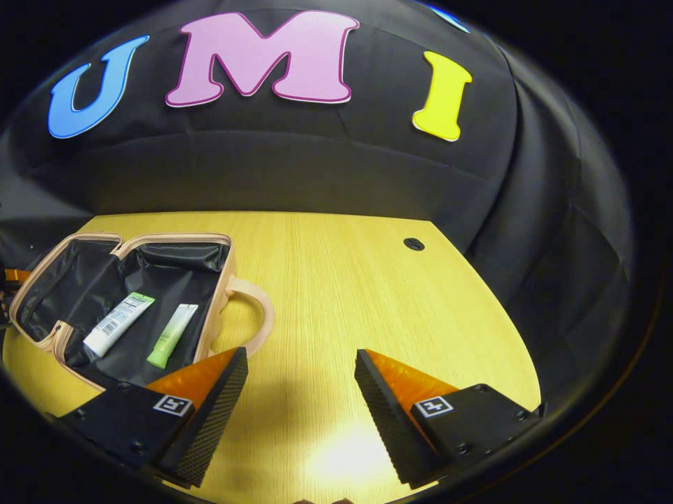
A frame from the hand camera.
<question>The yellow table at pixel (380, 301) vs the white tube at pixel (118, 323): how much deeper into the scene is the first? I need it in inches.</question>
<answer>~7.3 in</answer>
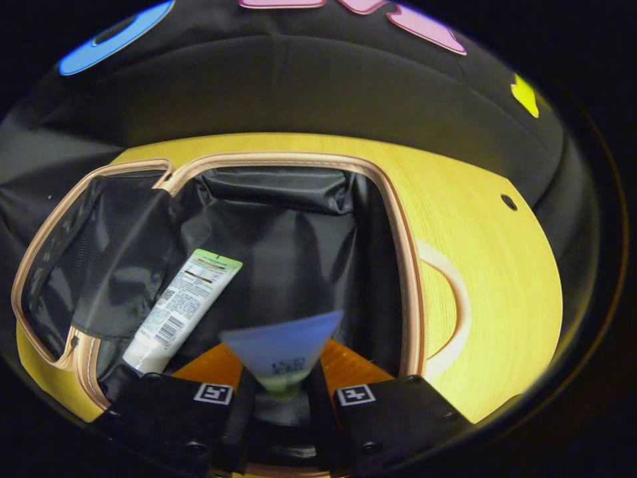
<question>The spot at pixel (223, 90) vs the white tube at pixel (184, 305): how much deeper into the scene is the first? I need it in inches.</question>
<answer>~4.2 in</answer>
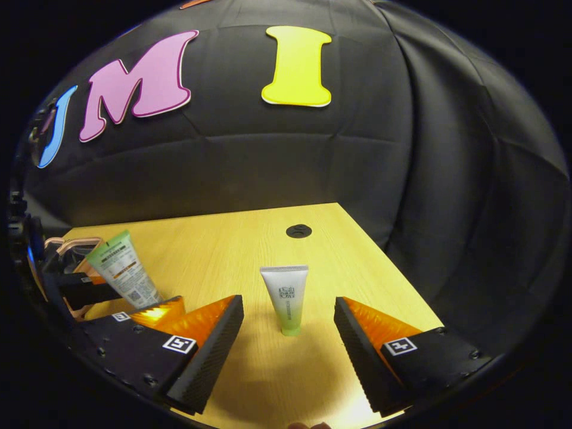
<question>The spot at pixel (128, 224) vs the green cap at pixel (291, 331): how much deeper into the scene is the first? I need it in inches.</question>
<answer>~11.5 in</answer>
